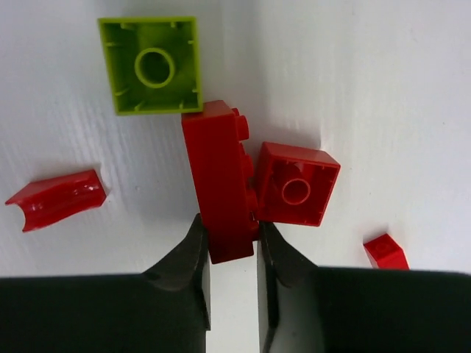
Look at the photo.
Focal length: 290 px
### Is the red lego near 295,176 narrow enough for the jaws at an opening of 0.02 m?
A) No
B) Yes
A

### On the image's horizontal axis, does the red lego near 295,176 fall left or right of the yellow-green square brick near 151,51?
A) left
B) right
B

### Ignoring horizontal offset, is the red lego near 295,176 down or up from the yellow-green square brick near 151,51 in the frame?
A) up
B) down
B

